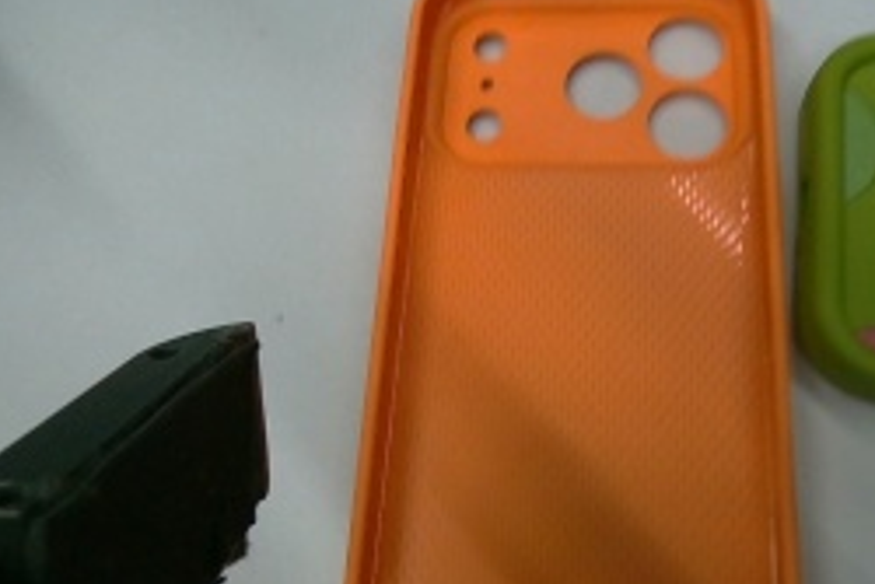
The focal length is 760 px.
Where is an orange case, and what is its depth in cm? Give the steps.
Location: (582, 347)
Edges: (376, 333), (789, 333)
Size in pixels = 789 − 376 = 413 px
Actual size ≈ 7.9 cm
Distance from the camera = focal length × actual size / size in pixels = 760 × 7.9 / 413 = 14.5 cm
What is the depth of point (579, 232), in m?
0.157
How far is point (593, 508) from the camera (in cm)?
13.8
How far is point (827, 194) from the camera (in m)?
0.145
